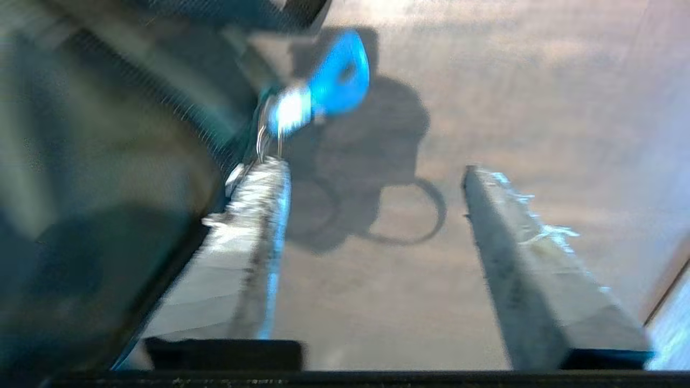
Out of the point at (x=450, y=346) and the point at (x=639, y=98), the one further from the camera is the point at (x=450, y=346).
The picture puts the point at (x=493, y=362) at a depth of 44.7 centimeters.
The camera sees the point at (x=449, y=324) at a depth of 41.3 centimeters.
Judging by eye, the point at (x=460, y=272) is 37.1 centimeters from the camera.
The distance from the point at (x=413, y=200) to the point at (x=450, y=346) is 22.2 centimeters.
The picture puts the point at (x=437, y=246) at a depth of 35.4 centimeters.
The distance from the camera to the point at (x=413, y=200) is 32.8 centimeters.
